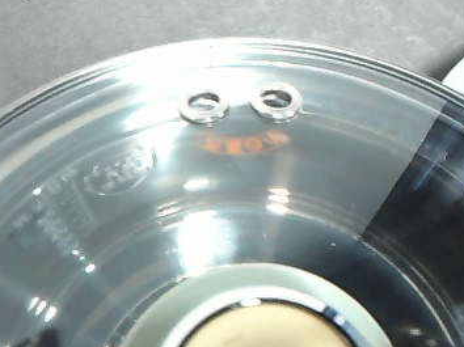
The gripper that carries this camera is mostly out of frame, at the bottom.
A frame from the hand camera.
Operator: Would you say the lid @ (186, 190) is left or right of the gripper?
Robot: left
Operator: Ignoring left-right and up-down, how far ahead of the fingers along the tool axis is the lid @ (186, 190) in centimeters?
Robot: 9.0 cm
